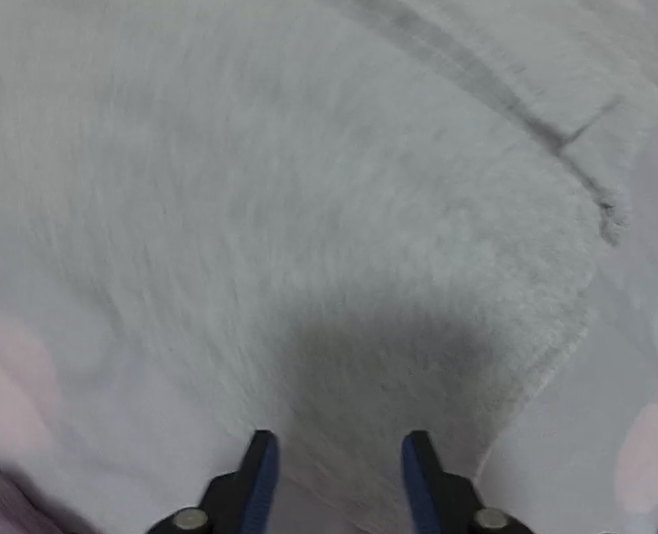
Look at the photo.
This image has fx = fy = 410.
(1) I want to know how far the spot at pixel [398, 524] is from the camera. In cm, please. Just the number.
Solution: 14.4
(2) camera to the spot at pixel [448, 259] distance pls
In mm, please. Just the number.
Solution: 170
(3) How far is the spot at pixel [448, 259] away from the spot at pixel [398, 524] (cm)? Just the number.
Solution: 11.4
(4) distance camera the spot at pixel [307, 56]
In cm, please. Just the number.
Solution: 18.6
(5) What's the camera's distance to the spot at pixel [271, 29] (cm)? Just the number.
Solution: 18.8
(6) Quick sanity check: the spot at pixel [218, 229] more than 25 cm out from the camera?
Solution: No
